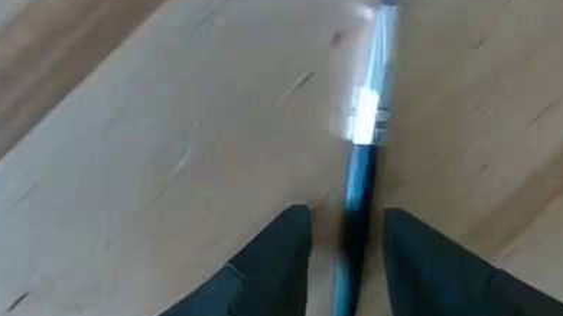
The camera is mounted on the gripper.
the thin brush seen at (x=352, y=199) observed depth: 100 millimeters
